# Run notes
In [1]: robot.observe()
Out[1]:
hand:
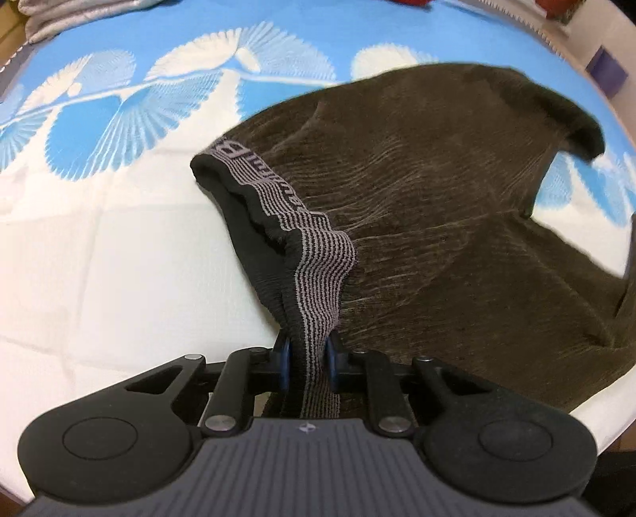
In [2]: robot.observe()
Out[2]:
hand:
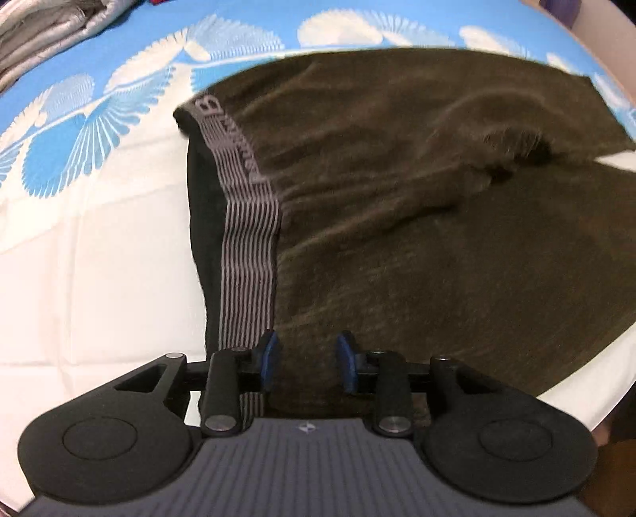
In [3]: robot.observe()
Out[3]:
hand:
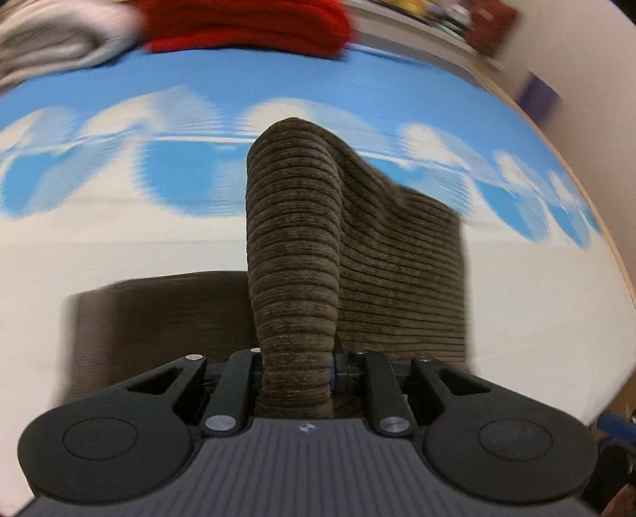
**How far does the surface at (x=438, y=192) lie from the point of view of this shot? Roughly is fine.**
About 46 centimetres

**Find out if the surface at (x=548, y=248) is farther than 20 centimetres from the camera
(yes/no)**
Yes

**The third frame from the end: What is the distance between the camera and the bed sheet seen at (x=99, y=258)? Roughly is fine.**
About 23 centimetres

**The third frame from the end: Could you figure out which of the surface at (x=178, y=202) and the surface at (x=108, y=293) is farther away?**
The surface at (x=178, y=202)

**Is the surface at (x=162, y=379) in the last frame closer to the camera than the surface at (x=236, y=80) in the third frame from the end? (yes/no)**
Yes

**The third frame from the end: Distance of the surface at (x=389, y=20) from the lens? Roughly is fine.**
About 45 centimetres

